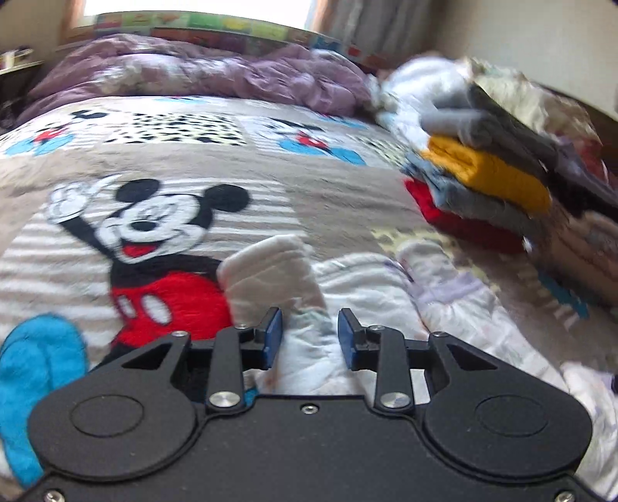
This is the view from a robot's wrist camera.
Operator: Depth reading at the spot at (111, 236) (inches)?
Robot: 8.2 inches
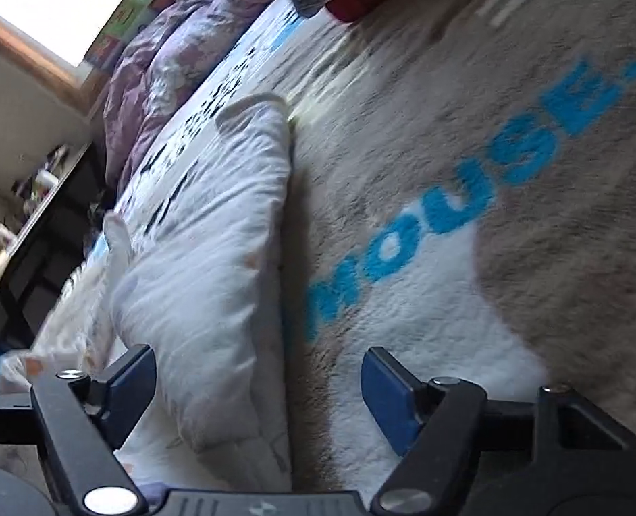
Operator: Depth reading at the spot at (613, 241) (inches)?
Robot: 4.4 inches
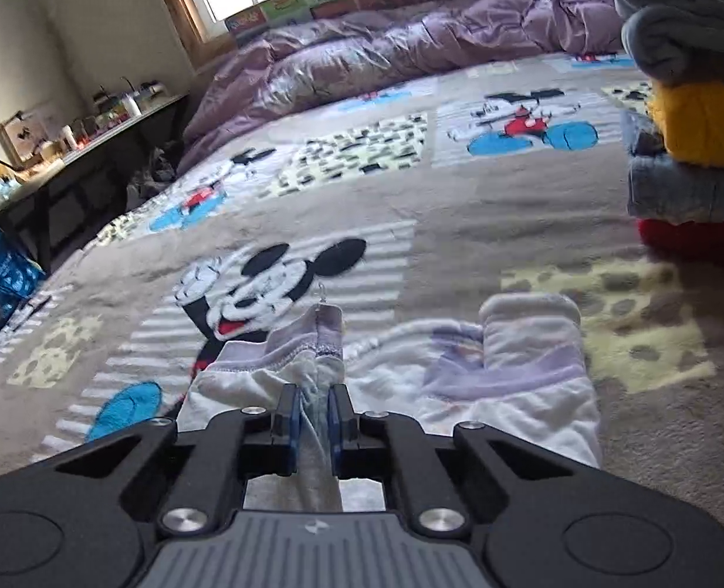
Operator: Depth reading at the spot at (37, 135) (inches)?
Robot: 58.3 inches
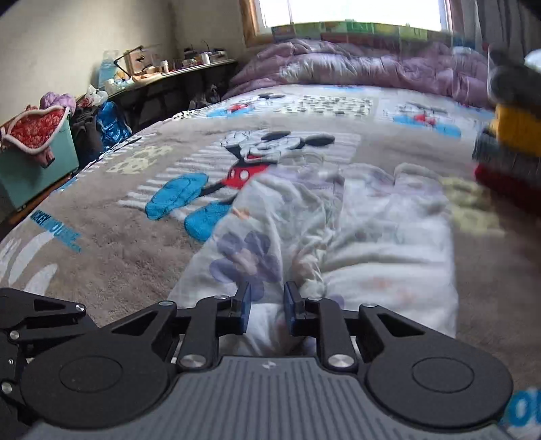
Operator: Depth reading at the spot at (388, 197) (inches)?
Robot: 8.5 inches
